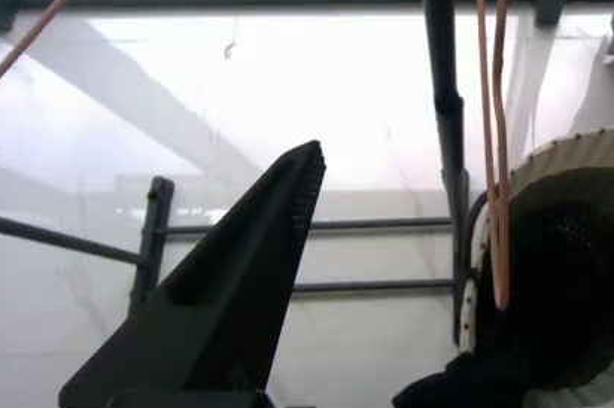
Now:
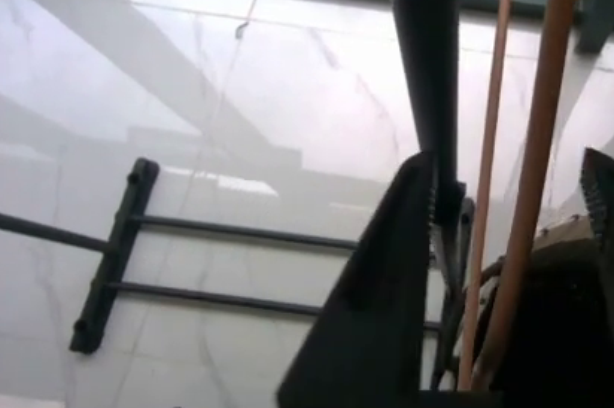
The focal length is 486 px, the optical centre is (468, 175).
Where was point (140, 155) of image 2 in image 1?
[153, 177]
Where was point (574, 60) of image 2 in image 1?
[535, 32]
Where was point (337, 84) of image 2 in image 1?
[325, 86]
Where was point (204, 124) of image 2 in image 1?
[208, 140]
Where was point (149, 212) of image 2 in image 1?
[172, 224]
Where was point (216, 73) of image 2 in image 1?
[212, 93]
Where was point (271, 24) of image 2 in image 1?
[256, 41]
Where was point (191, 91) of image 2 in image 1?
[191, 112]
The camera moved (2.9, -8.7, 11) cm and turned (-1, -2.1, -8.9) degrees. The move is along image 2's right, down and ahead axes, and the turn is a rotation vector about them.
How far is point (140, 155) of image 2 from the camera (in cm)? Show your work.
In image 1: (153, 177)
Lens distortion: small
Without the rotation = (153, 177) rotated by (1, 2.1, 8.9) degrees = (181, 122)
Shift in x = 181 - 140 = 41 px
Pixels from centre = 181 - 468 = -287 px
Depth = (focal length · move right - pixels from centre · move ahead) / shift = (486 · 2.9 - (-287) · 11) / 41 = (1409.4 - (-3157)) / 41 = 4566.4 / 41 = 111.4 cm
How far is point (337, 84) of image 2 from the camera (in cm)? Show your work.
In image 1: (325, 86)
Lens distortion: small
Without the rotation = (325, 86) rotated by (1, 2.1, 8.9) degrees = (360, 59)
Shift in y = 59 - 84 = -25 px
Pixels from centre = 59 - 175 = -116 px
Depth = (focal length · move down - pixels from centre · move ahead) / shift = (486 · (-8.7) - (-116) · 11) / (-25) = (-4228.2 - (-1276)) / (-25) = -2952.2 / (-25) = 118.1 cm
